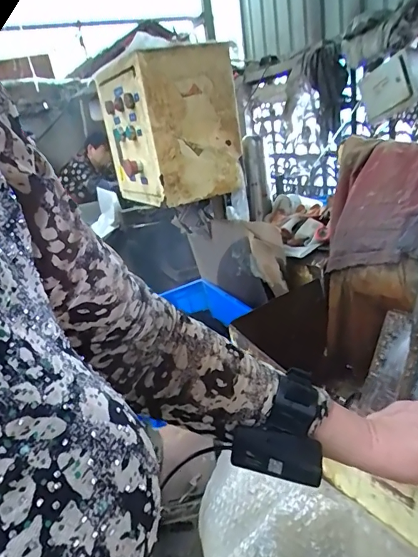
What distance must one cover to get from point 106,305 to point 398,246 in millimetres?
492

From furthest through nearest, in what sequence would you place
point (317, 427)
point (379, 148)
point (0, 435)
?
point (379, 148), point (317, 427), point (0, 435)

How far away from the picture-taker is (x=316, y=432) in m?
0.361

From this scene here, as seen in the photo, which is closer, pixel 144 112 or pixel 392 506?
pixel 392 506

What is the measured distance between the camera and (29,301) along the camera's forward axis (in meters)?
0.204

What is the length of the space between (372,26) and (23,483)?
9.574 ft

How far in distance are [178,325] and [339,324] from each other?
0.549 meters

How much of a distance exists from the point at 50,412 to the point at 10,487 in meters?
0.032

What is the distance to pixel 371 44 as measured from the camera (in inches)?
94.87

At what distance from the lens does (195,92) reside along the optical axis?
2.732ft

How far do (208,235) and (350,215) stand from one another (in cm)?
42.3

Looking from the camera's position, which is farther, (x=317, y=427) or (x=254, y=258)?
(x=254, y=258)

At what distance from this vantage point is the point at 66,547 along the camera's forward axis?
153mm

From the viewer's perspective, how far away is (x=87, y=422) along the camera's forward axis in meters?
0.186

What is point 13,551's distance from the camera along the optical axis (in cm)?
14.3

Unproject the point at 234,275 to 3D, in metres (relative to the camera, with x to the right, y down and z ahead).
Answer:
(0.063, -0.009, 1.055)

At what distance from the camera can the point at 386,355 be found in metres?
0.657

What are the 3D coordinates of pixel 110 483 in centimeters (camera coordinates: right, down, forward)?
(-4.1, 8.5, 17.6)

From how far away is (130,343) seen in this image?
32.6cm

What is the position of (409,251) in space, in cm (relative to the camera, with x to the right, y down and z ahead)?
(28.8, -3.9, 60.9)

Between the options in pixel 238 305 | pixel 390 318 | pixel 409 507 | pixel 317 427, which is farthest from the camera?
pixel 238 305

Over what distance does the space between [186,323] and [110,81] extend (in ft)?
2.367
